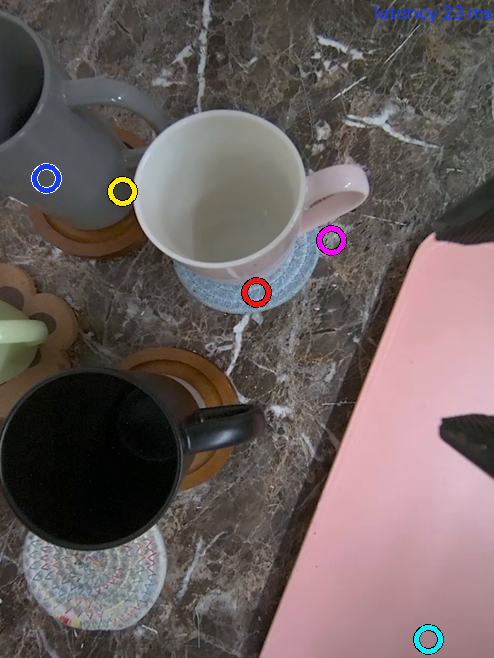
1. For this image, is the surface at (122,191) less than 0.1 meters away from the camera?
no
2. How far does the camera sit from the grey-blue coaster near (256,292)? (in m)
0.278 meters
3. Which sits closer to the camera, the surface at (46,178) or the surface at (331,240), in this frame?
the surface at (46,178)
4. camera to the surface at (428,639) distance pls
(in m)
0.252 meters
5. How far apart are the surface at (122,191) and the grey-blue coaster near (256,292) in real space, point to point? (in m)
0.119 meters
